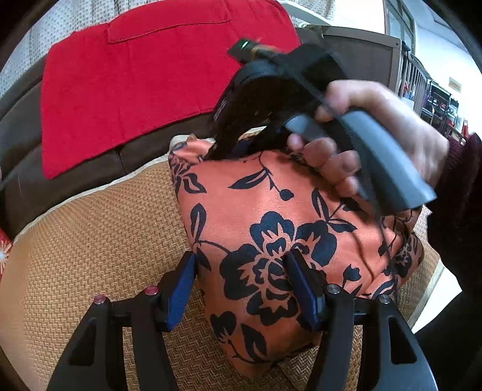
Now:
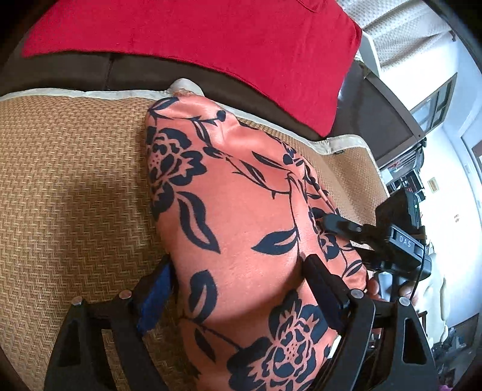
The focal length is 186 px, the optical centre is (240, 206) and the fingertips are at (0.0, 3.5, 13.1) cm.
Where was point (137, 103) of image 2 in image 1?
[151, 170]
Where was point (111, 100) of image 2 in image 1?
[131, 178]
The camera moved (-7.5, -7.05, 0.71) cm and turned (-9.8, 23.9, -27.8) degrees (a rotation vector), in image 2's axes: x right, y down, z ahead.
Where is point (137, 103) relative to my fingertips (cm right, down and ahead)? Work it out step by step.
In image 1: (151, 170)
Lens distortion: too large to triangulate
Estimated depth ≈ 18.6 cm
Right of the camera ≈ -13.4 cm
Down from the camera ≈ -13.3 cm
Offset = (right, down, depth) − fingertips = (-13.4, -13.3, 18.6) − (0.0, 3.5, 13.1) = (-13.4, -16.8, 5.5) cm
Is that point where the fingertips would close? no
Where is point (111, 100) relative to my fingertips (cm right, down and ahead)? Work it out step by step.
In image 1: (131, 178)
Lens distortion: too large to triangulate
Estimated depth ≈ 16.3 cm
Right of the camera ≈ -16.4 cm
Down from the camera ≈ -13.4 cm
Offset = (right, down, depth) − fingertips = (-16.4, -13.4, 16.3) − (0.0, 3.5, 13.1) = (-16.4, -16.9, 3.2) cm
Is that point where the fingertips would close? no
